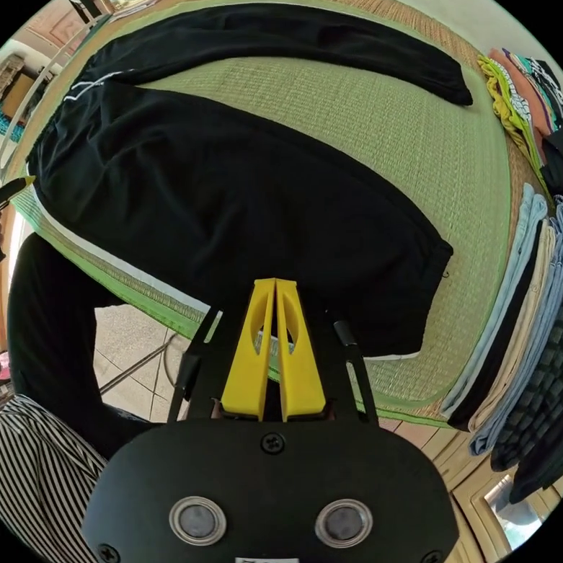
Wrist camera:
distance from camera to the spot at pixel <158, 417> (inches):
32.7
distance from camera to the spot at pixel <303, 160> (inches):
7.3
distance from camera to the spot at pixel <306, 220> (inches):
7.5
